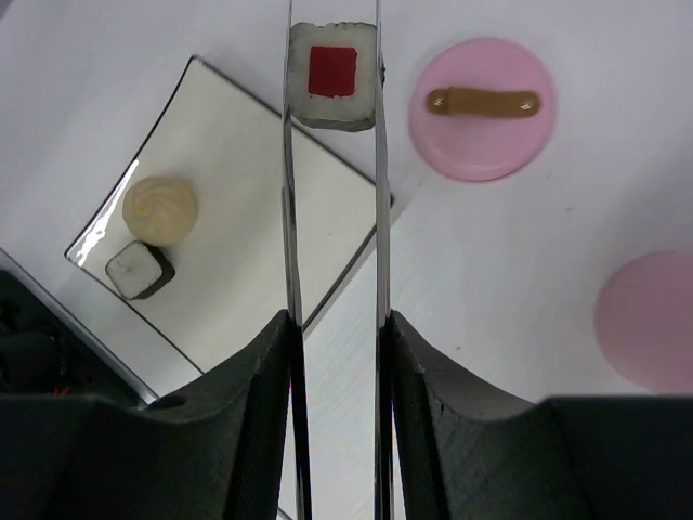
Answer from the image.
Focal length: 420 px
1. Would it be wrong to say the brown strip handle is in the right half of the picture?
no
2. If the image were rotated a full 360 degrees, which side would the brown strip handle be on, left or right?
right
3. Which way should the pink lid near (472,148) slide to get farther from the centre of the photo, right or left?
right
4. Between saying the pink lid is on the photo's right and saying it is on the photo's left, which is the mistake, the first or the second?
the second
